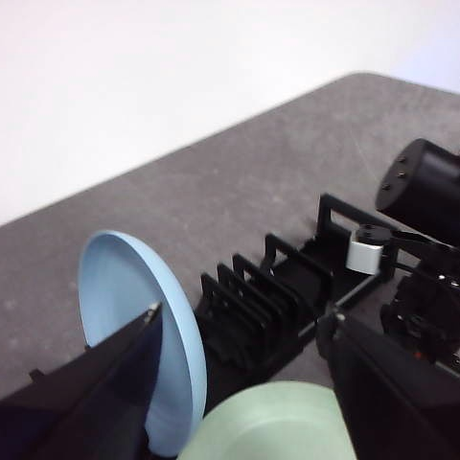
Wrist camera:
In the direction the fingers point, how far is the green plate seen at (275, 422) ahead of the jaws (cm)? No need to be exact. Format: JSON
=> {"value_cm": 23}
To aim at the green plate seen at (275, 422), must I shift up or down in what my camera sees? Format: JSON
=> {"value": "down"}
From the jaws, how far left or right is the blue plate seen at (123, 298) (cm)? No need to be exact. Format: JSON Positive means right.
=> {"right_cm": -12}
The blue plate seen at (123, 298) — how far ahead of the fingertips along the approach axis (cm)? No need to be exact. Format: JSON
=> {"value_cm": 28}
Question for the scene: gripper goes 17 centimeters ahead in its facing direction — is the rack seen at (285, 288) still beyond it? Format: JSON
=> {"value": true}
